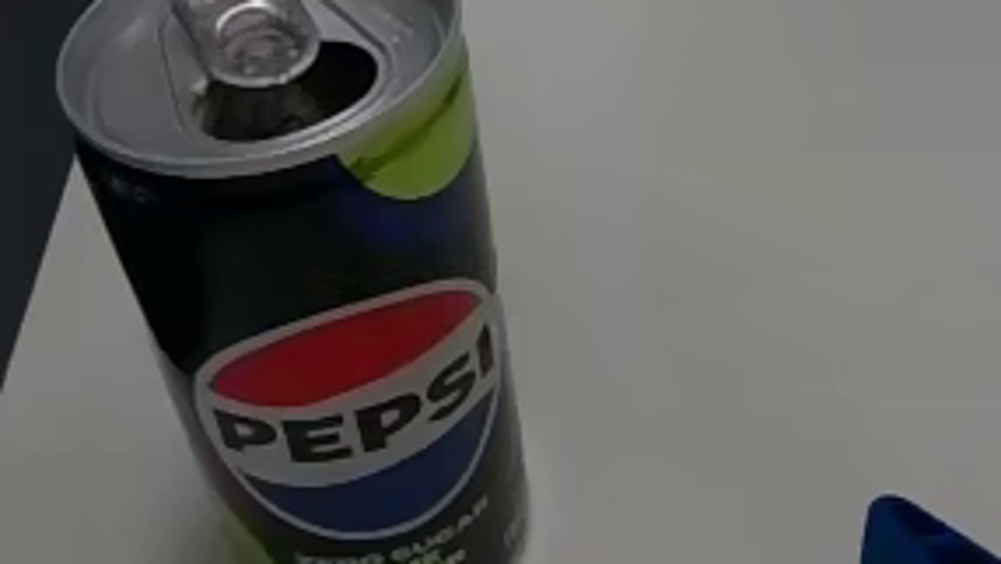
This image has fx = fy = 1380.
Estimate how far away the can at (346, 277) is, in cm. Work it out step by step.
Real span ≈ 4.6 cm
Opposite edges: (152, 336), (491, 235)
Span in the image = √((491 − 152)² + (336 − 235)²) = 354 px
Distance = focal length × real span / span in the image = 1380 × 4.6 / 354 = 17.9 cm
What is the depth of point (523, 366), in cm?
25.6
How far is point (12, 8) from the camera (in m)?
1.889
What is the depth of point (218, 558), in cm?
23.1
